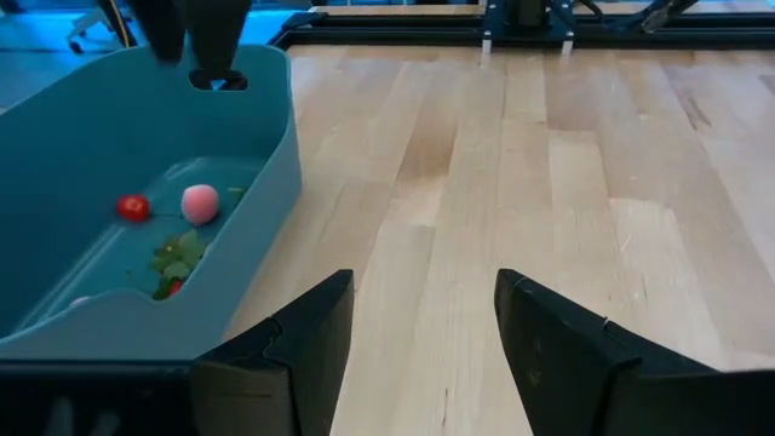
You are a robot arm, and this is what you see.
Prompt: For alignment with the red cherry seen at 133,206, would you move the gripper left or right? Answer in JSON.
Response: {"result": "left"}

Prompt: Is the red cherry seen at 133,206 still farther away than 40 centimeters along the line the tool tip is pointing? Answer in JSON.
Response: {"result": false}

